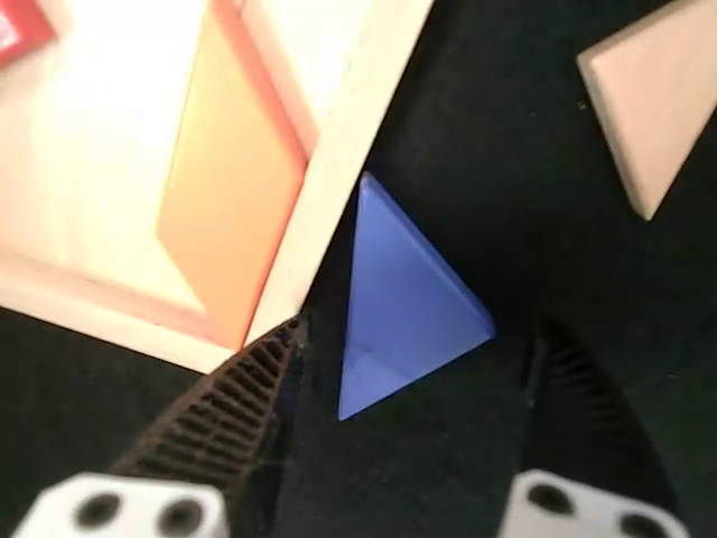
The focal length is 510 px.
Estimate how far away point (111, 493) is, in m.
0.075
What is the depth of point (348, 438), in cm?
15.0
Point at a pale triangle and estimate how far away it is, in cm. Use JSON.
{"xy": [651, 101], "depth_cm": 9.7}
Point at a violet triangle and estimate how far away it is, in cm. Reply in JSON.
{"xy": [399, 298], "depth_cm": 12.1}
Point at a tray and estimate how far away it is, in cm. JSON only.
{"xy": [359, 146], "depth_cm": 10.2}
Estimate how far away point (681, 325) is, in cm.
12.5
